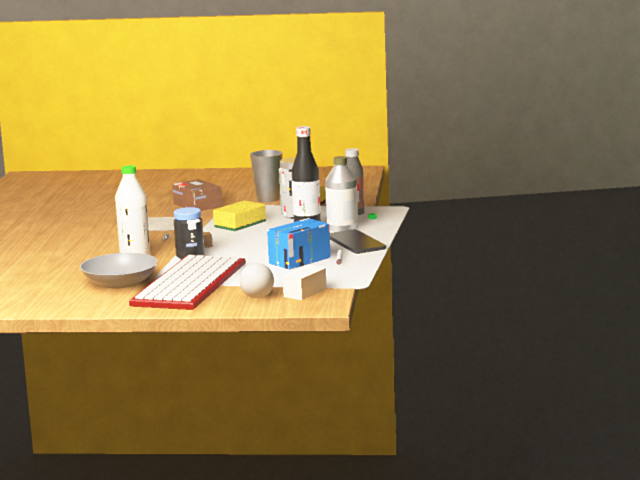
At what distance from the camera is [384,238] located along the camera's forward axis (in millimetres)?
3129

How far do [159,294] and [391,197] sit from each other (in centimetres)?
403.7

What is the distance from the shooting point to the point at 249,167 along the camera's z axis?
3.849 m

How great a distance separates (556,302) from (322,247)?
2.440m

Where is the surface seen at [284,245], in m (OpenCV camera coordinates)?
(-0.071, 0.011, 2.926)

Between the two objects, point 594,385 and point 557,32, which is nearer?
point 594,385

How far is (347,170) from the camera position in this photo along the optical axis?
10.419 ft

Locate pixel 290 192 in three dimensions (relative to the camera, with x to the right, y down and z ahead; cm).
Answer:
(-6.7, -10.8, 329.4)

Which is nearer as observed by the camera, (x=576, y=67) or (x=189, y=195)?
(x=189, y=195)

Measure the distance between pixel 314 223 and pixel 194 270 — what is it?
0.273m

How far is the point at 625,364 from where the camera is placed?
463.5 cm

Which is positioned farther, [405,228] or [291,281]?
[405,228]

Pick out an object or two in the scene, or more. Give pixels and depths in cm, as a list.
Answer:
- ball (256, 280): 272.9 cm
- keyboard (188, 282): 281.9 cm

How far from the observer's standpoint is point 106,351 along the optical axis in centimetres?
403.3

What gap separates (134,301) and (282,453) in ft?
4.716

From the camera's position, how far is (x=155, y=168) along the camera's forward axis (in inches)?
152.55

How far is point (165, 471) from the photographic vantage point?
13.087 feet

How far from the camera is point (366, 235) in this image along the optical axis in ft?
10.260
